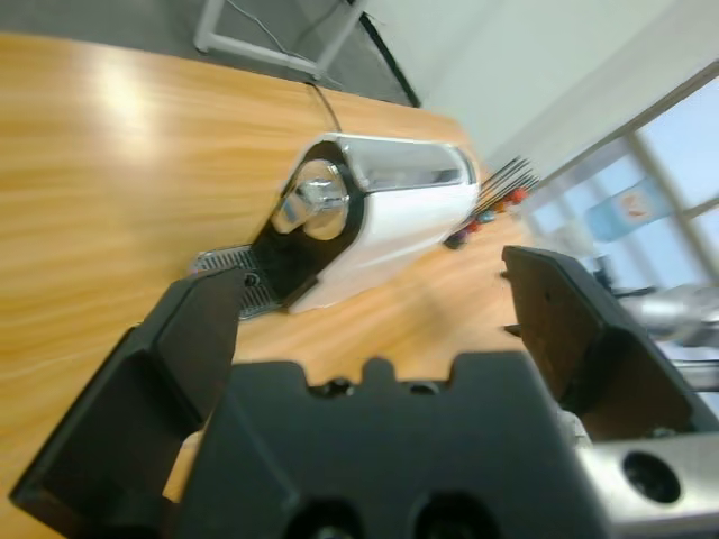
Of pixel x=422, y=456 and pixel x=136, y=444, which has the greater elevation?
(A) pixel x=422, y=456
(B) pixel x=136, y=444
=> A
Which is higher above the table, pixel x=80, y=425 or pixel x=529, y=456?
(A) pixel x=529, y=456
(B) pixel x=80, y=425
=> A
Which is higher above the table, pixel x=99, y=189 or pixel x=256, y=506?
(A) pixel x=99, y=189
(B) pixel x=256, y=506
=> B
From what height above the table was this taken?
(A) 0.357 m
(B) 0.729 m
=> A
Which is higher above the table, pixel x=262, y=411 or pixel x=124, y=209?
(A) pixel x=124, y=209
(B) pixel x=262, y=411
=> B
